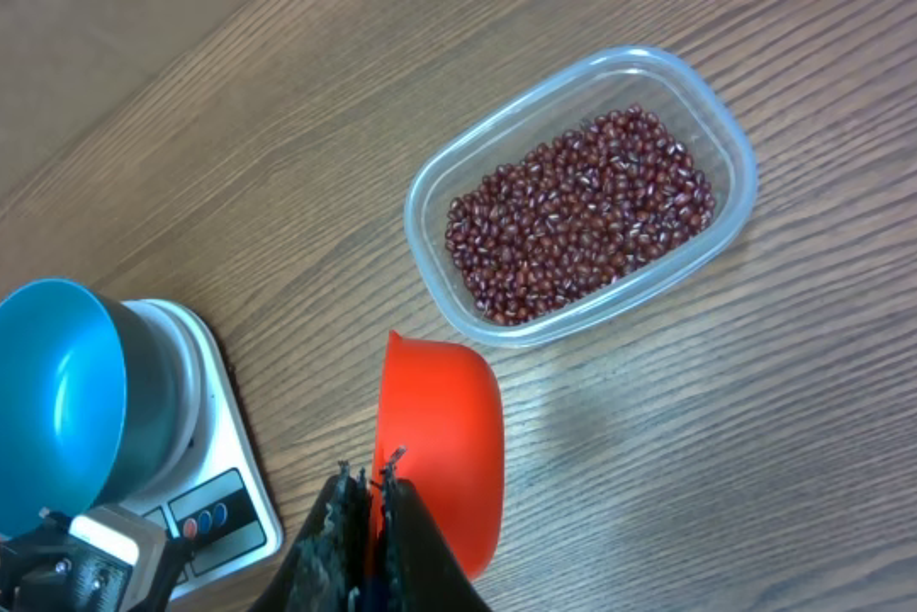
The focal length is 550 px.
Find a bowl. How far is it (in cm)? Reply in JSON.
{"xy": [629, 75], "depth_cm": 27.5}
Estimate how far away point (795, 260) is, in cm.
28.6
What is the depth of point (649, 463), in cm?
29.7
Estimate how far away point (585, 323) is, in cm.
26.1
